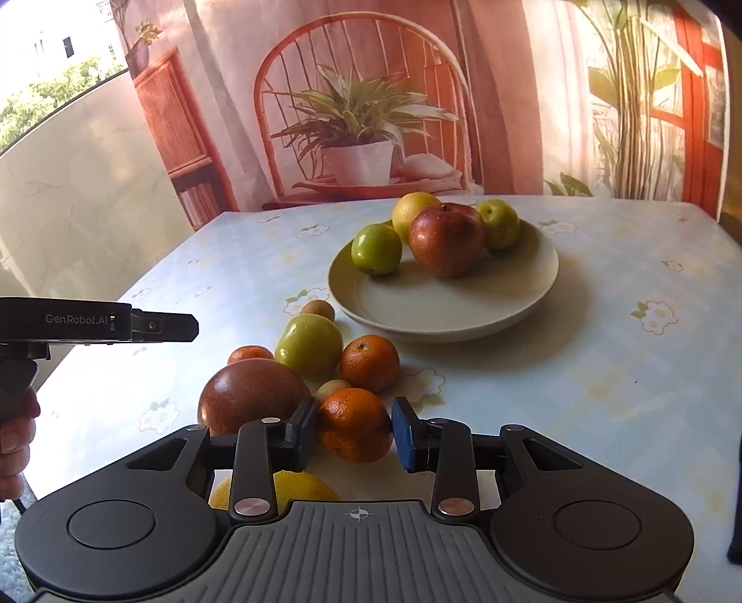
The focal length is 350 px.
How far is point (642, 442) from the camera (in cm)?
13.5
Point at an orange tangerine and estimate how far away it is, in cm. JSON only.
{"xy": [354, 425], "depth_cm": 12.8}
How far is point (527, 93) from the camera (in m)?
0.40
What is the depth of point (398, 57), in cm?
42.7
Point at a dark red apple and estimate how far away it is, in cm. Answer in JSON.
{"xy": [253, 394], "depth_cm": 15.0}
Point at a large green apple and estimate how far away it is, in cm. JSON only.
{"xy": [309, 346], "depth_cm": 21.4}
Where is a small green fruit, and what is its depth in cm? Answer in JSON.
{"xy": [500, 223], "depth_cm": 27.6}
